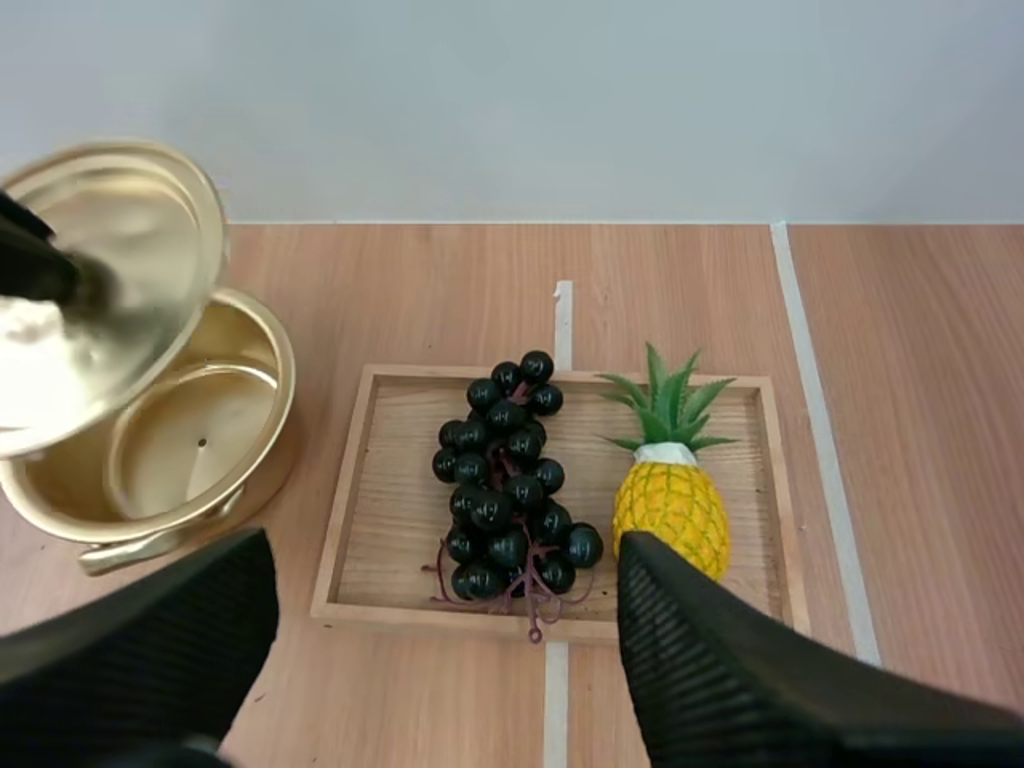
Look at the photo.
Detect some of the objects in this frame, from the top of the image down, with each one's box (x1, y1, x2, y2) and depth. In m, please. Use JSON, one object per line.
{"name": "gold metal pot", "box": [0, 288, 298, 574], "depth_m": 0.409}
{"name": "yellow toy pineapple", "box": [602, 344, 734, 581], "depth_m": 0.312}
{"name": "black grape bunch", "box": [424, 350, 603, 643], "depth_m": 0.313}
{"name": "wooden tray", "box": [312, 366, 810, 643], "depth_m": 0.373}

